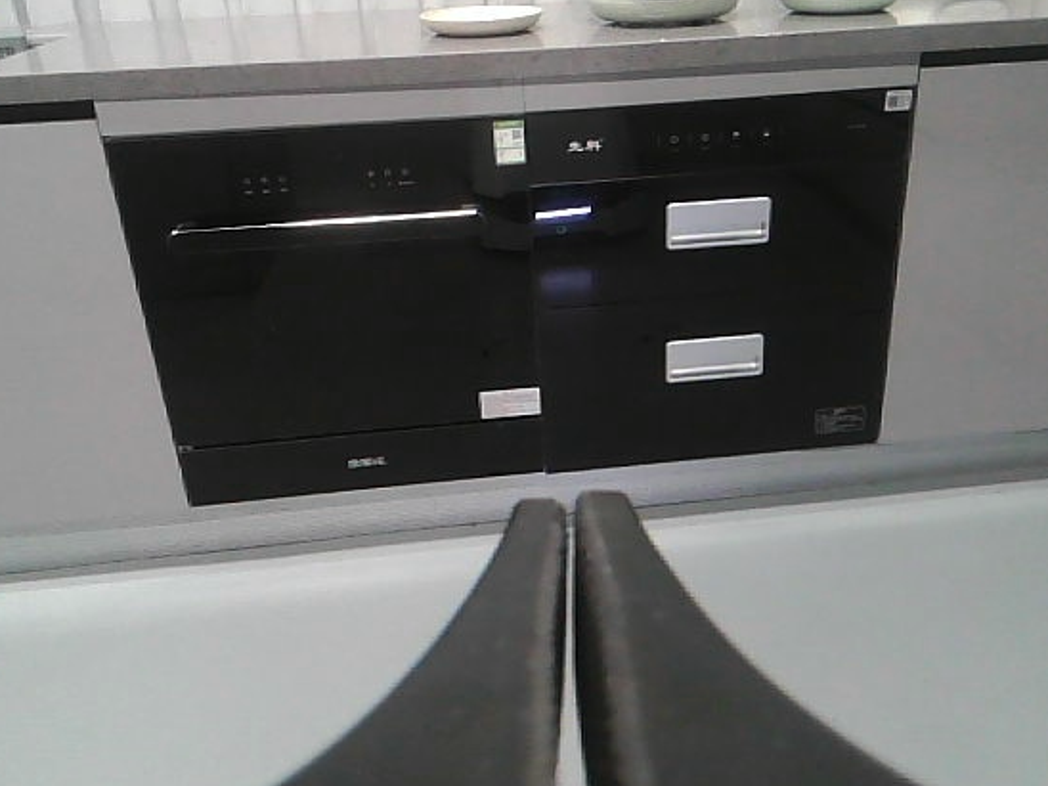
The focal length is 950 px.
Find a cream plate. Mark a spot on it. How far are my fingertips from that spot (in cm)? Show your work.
Where the fingertips would meet: pixel (567, 558), depth ≈ 12.0 cm
Cream plate: pixel (479, 18), depth ≈ 157.6 cm
Forward = object depth − fingertip depth = 157.6 − 12.0 = 145.6 cm
Right of the fingertips ≈ -14.3 cm
Down from the fingertips ≈ -53.4 cm
Distance = √(forward² + right² + down²) = √(145.6² + (-14.3)² + (-53.4)²) = 155.7 cm
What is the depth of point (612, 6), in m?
1.47
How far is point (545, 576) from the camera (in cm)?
9.5
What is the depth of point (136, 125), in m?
1.31
